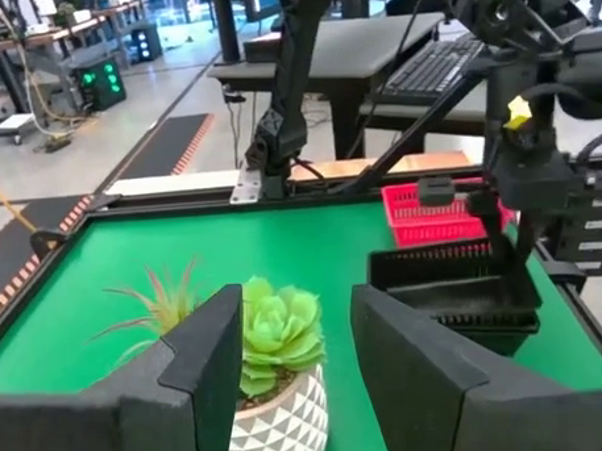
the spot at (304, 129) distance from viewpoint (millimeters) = 719
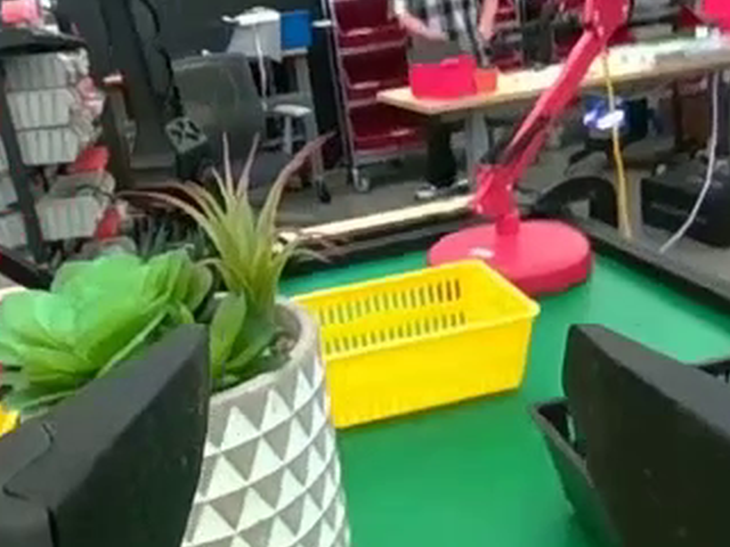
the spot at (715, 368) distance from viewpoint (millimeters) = 401
